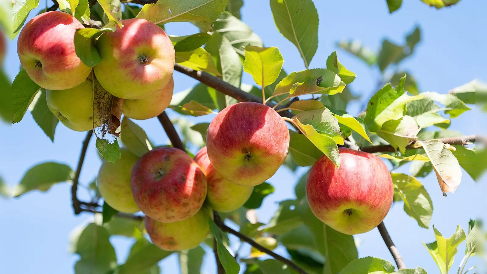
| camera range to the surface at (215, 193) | 0.532 m. |
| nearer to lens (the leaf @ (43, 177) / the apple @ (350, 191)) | The apple. |
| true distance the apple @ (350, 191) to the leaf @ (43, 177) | 0.378 m. |
